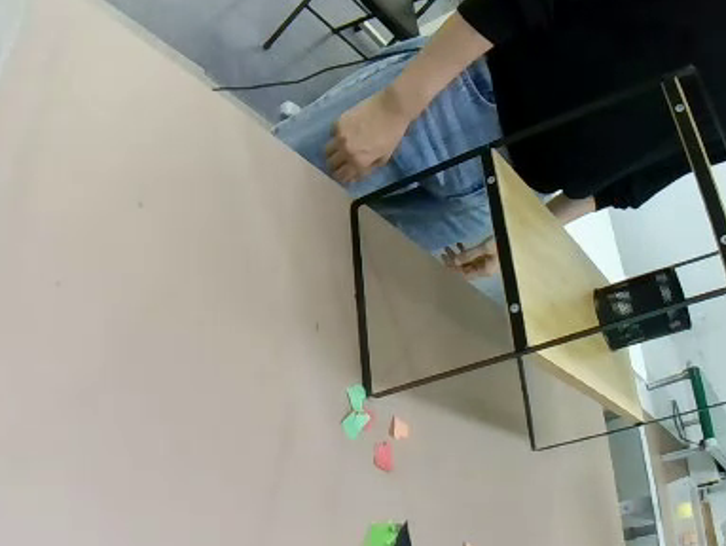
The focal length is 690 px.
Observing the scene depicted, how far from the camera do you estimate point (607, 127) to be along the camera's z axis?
35.87 inches

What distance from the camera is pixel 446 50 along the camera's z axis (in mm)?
865

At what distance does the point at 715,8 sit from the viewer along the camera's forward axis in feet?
2.532

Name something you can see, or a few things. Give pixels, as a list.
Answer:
- counter [148, 408]

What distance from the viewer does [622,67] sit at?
84.5 centimetres
